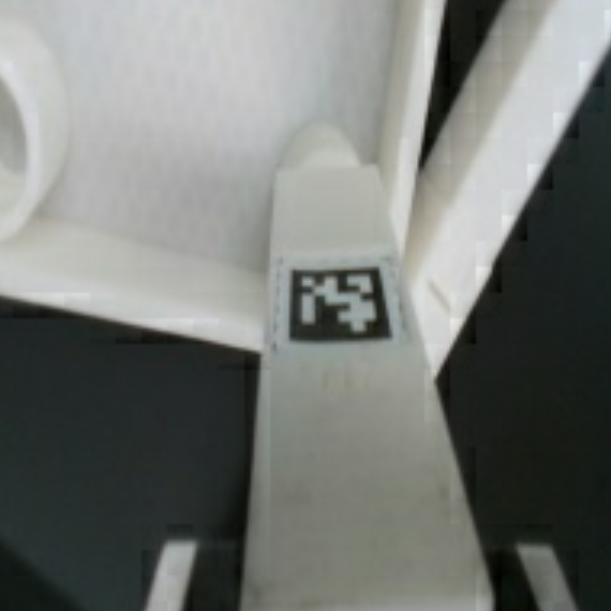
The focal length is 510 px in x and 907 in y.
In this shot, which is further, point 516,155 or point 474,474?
point 474,474

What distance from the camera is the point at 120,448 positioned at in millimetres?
202

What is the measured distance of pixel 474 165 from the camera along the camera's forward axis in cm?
16.2

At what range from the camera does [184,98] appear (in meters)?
0.177

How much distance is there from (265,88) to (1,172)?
90 mm

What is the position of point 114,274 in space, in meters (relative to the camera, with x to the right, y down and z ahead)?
(-0.064, -0.006, 0.174)

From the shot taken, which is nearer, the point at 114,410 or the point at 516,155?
the point at 516,155

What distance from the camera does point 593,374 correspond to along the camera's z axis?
218 millimetres

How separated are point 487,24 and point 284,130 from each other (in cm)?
7.6

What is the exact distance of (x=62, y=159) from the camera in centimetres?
17.5

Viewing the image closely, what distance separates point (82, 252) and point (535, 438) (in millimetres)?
189

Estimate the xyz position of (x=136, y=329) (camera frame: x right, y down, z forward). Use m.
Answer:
(-0.063, 0.005, 0.193)

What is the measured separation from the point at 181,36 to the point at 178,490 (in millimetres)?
100

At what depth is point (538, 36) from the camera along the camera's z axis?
154 millimetres

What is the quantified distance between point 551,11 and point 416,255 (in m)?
0.058

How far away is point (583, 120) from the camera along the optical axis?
0.193 meters

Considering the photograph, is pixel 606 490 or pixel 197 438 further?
pixel 606 490

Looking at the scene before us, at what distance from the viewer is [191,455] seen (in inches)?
8.10

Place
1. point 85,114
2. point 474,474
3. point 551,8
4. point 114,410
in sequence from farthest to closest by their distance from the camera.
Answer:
1. point 474,474
2. point 114,410
3. point 85,114
4. point 551,8

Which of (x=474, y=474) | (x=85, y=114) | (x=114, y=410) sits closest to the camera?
(x=85, y=114)

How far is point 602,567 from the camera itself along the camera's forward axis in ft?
0.796

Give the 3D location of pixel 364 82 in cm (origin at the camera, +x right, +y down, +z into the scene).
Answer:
(2.1, -4.5, 18.0)

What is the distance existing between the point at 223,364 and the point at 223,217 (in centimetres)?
3.4
